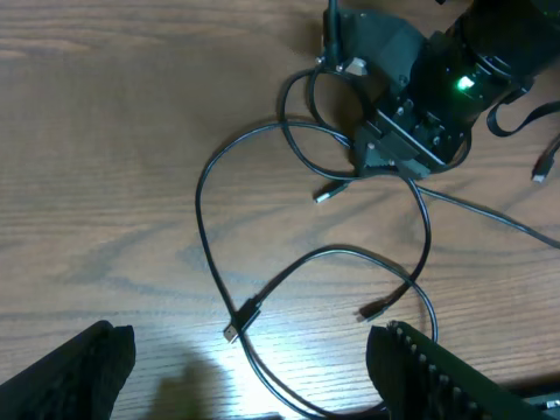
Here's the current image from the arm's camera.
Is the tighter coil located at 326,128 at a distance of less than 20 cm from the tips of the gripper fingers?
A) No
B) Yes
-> A
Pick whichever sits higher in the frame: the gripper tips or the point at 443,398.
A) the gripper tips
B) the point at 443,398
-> A
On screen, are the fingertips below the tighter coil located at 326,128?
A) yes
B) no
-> A
